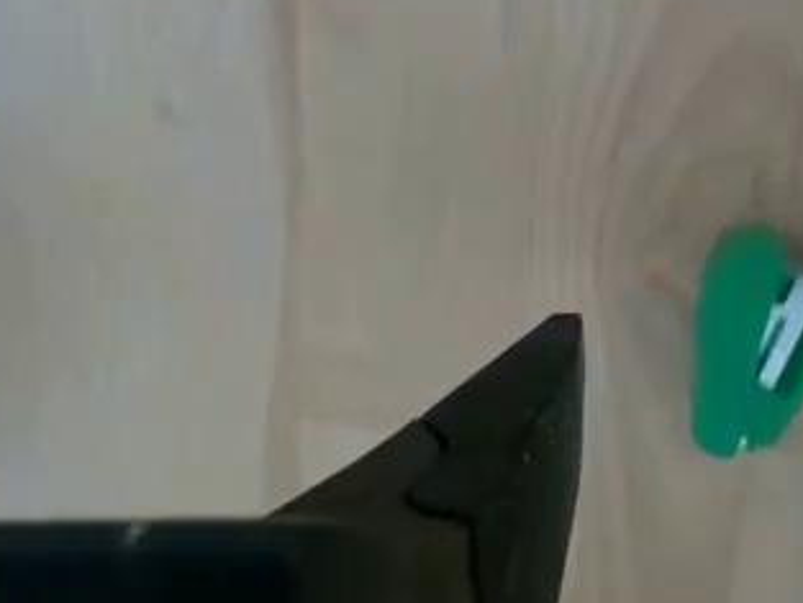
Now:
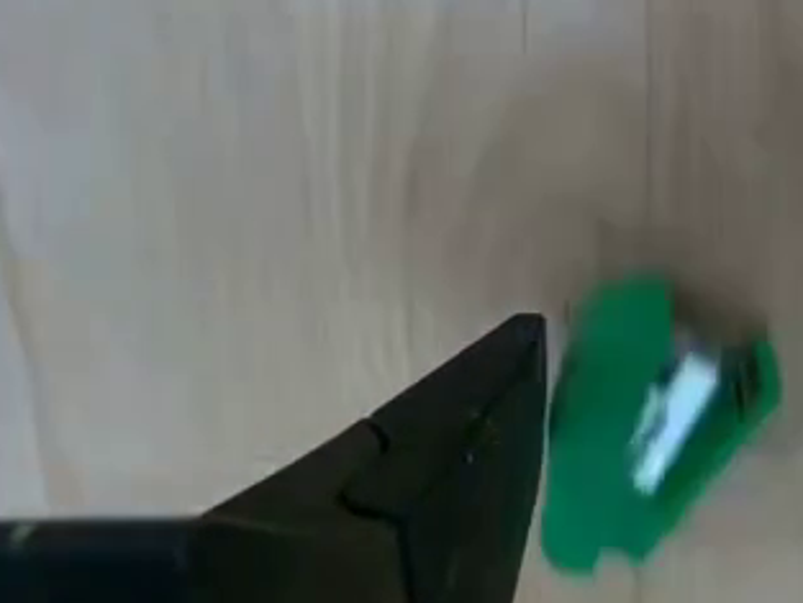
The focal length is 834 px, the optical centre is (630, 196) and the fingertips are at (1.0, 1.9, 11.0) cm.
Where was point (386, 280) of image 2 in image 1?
[586, 211]
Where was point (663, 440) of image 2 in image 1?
[781, 349]
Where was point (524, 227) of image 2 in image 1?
[699, 177]
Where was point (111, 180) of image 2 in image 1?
[389, 118]
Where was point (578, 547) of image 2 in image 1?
[721, 439]
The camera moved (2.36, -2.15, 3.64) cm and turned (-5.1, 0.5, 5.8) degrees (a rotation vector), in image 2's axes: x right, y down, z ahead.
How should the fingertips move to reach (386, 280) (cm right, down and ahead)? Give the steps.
Match in image 1: (586, 211)
Lens distortion: small
With the camera's turn undone = (586, 211) rotated by (5.1, -0.5, -5.8) degrees = (577, 142)
Shift in x = 577 - 386 = 191 px
Pixels from centre = 577 - 630 = -53 px
Depth = (focal length · move right - pixels from centre · move ahead) / shift = (834 · 2.36 - (-53) · 3.64) / 191 = (1968.24 - (-192.92)) / 191 = 2161.16 / 191 = 11.3 cm
Right of the camera = (x - centre x) · depth / focal length = (386 - 630) · 11.3 / 834 = -3.3 cm
Down from the camera = (y - centre y) · depth / focal length = (280 - 196) · 11.3 / 834 = 1.1 cm
From the fingertips = (right, down, depth) - fingertips = (-3.3, 1.1, 11.3) - (1.0, 1.9, 11.0) = (-4.3, -0.8, 0.3) cm
Would closing now pinch that exact spot? maybe
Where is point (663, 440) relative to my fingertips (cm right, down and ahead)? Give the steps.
Match in image 1: (781, 349)
Lens distortion: small
With the camera's turn undone = (781, 349) rotated by (5.1, -0.5, -5.8) degrees = (783, 258)
Shift in y = 258 - 440 = -182 px
Pixels from centre = 258 - 196 = 62 px
Depth = (focal length · move down - pixels from centre · move ahead) / shift = (834 · (-2.15) - 62 · 3.64) / (-182) = (-1793.1 - 225.68) / (-182) = -2018.78 / (-182) = 11.1 cm
Right of the camera = (x - centre x) · depth / focal length = (663 - 630) · 11.1 / 834 = 0.4 cm
Down from the camera = (y - centre y) · depth / focal length = (440 - 196) · 11.1 / 834 = 3.2 cm
From the fingertips = (right, down, depth) - fingertips = (0.4, 3.2, 11.1) - (1.0, 1.9, 11.0) = (-0.6, 1.3, 0.1) cm
Would closing now pinch that exact spot? maybe
